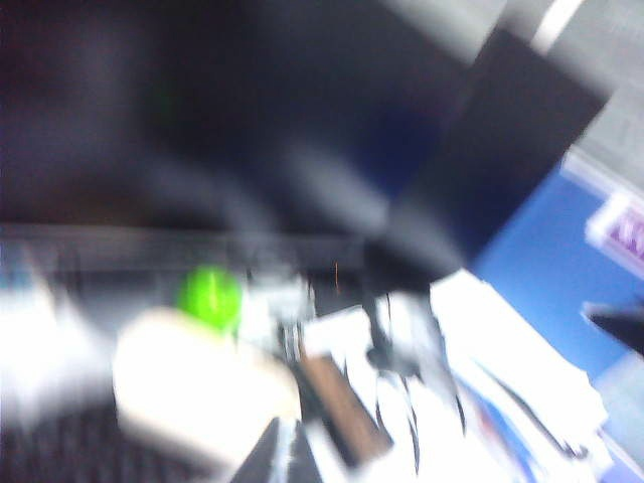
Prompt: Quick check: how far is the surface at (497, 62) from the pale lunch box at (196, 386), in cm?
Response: Straight-line distance, the surface at (497, 62) to the pale lunch box at (196, 386): 56.0 cm.

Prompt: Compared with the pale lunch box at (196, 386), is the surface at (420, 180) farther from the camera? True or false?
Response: True

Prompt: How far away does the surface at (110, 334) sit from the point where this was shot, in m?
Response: The estimated depth of the surface at (110, 334) from the camera is 0.524 m.

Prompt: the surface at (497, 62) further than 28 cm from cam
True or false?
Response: True

